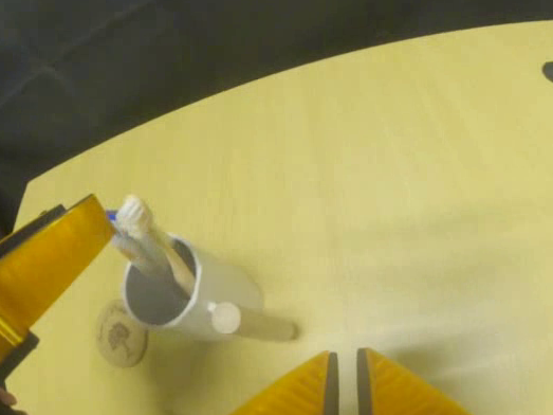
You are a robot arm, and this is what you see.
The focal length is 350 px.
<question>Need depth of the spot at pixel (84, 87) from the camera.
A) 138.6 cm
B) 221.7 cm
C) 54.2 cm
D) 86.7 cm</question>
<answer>C</answer>
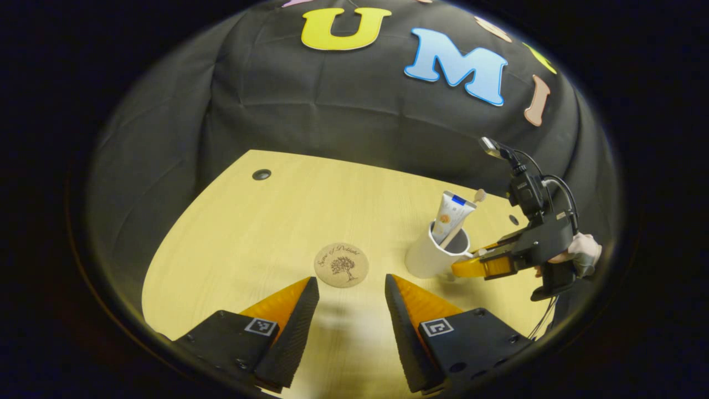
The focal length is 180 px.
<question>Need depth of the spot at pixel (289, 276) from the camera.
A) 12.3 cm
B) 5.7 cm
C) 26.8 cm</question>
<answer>C</answer>
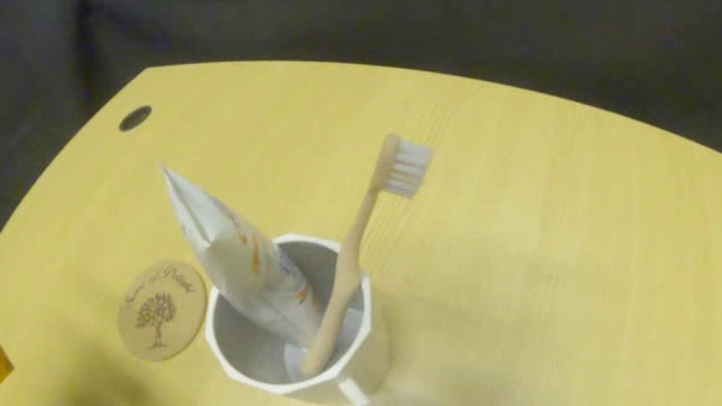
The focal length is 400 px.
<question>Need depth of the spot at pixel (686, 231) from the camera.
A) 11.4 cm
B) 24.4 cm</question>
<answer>B</answer>
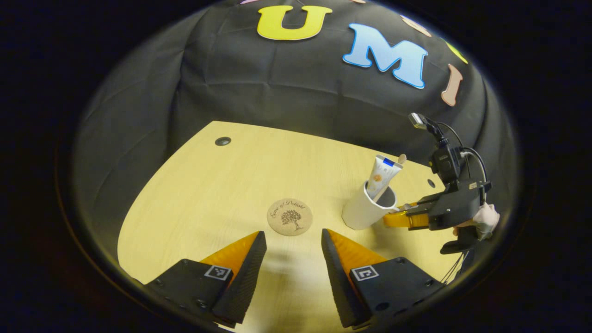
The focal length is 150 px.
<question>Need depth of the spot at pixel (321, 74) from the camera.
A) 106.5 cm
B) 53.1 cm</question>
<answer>B</answer>
